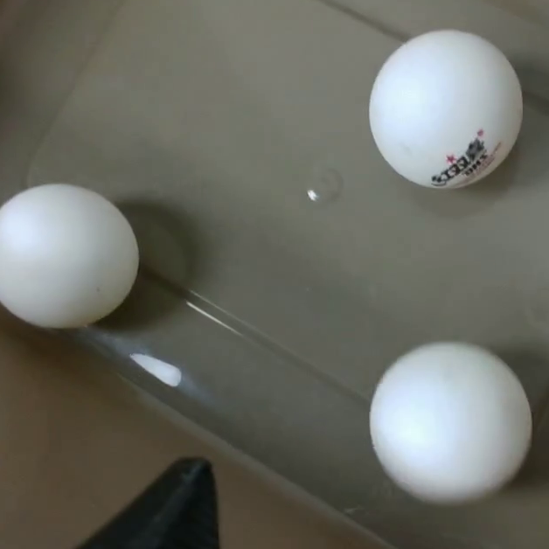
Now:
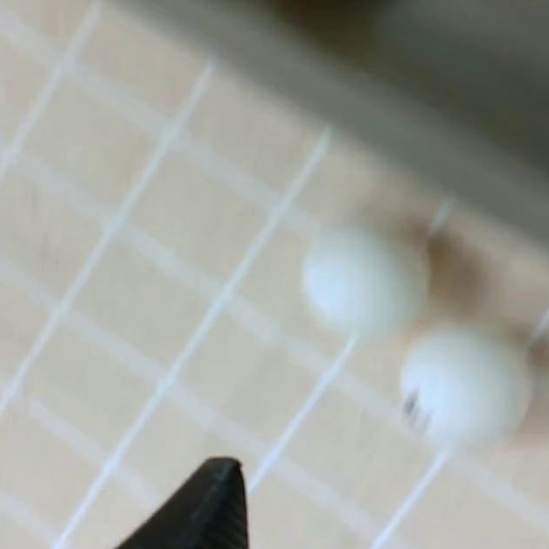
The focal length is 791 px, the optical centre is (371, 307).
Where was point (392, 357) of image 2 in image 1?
out of view
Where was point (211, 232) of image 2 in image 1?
out of view
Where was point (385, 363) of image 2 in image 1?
out of view
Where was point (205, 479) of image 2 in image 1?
on the gripper
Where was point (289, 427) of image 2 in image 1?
out of view
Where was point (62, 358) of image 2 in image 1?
out of view
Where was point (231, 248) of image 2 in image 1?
out of view
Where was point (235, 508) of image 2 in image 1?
on the gripper
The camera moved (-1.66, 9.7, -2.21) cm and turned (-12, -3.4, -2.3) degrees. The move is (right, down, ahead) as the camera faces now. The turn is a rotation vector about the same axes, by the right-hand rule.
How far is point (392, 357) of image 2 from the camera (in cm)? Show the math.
Match in image 1: out of view, so can't triangulate
Depth ~ 26.6 cm
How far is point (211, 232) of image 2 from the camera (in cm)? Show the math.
Match in image 1: out of view, so can't triangulate
Depth ~ 27.7 cm
